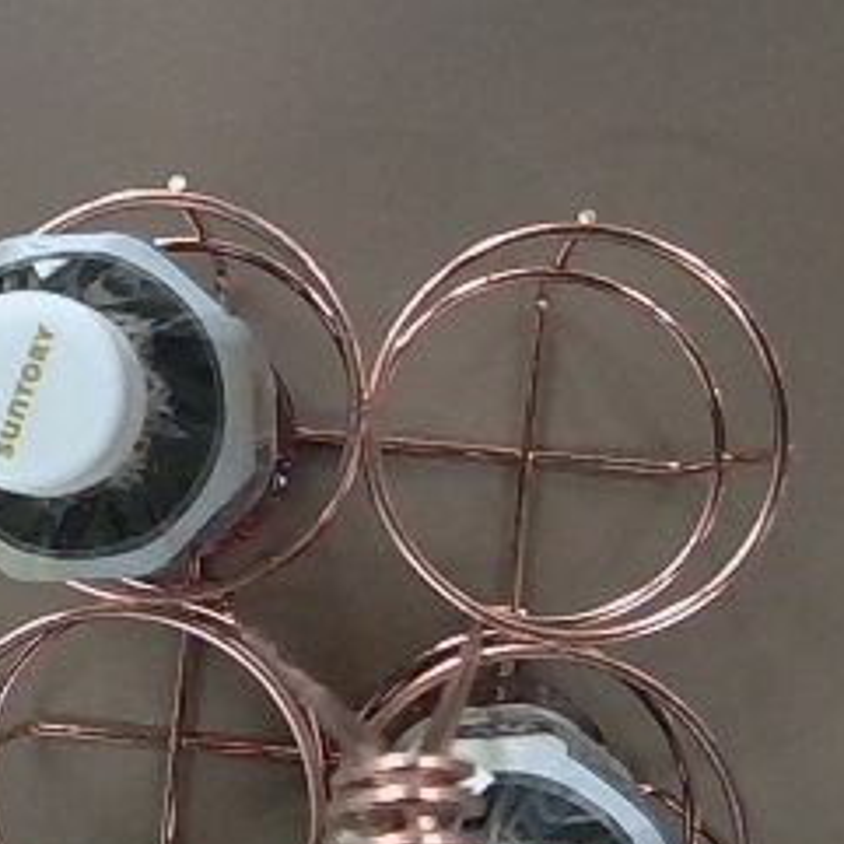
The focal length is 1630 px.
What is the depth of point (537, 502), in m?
0.445
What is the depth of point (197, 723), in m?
0.449
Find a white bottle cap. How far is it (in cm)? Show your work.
Location: (33, 376)
Edges: (36, 292), (36, 495)
Apparent size = 495 − 292 = 203 px
Physical size ≈ 3.0 cm
Depth = focal length × physical size / apparent size = 1630 × 3.0 / 203 = 24.1 cm
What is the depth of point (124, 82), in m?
0.459
